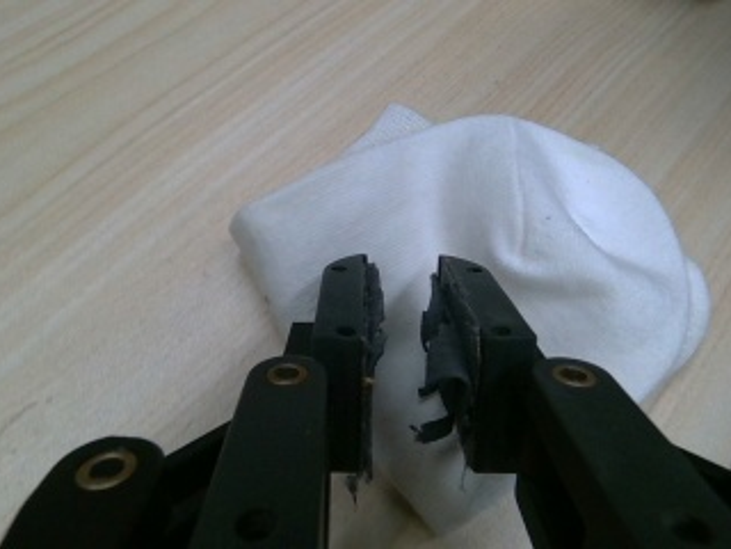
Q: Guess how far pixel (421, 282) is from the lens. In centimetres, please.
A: It's about 9.7 cm away.
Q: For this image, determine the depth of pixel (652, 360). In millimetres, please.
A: I'd estimate 92 mm.
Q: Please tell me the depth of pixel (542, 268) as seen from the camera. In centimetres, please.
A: Pixel (542, 268) sits about 9.1 cm away.
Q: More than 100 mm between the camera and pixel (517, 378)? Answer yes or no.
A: No
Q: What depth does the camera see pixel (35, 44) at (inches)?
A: 5.9 in from the camera.
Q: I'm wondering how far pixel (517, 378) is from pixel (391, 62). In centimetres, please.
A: Best guess: 12.1 cm.
